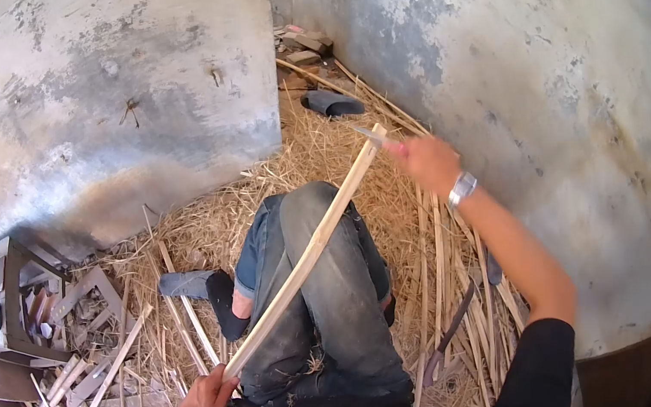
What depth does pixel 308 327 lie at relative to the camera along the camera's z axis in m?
0.489

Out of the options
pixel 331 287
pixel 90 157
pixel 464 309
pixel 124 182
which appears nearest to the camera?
pixel 331 287

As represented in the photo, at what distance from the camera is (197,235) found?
0.910 meters

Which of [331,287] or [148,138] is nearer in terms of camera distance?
[331,287]

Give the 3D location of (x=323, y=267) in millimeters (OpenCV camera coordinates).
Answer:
(-2, 104, 421)

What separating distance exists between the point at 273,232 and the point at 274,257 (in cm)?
5.5

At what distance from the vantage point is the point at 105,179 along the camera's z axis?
63.8 cm

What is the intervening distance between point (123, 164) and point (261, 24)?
59.4cm

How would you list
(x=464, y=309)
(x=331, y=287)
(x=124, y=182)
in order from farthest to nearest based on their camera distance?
(x=464, y=309)
(x=124, y=182)
(x=331, y=287)

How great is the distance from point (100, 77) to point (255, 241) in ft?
1.839

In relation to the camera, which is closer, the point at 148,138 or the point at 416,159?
the point at 416,159

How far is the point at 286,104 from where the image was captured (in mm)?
1155

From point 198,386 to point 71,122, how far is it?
2.293 feet

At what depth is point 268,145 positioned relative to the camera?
94.6cm

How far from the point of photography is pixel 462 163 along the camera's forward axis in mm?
1082

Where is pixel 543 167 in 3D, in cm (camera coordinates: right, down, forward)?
(75.4, -11.1, 67.1)

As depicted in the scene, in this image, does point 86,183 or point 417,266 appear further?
point 417,266

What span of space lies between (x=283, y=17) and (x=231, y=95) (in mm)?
1722

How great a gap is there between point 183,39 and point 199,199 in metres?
0.634

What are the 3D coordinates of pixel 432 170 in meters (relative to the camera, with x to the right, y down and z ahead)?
(0.180, -0.053, 0.417)

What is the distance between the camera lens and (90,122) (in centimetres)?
47.0

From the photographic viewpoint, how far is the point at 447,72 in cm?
93.1

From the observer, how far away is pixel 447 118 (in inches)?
41.46
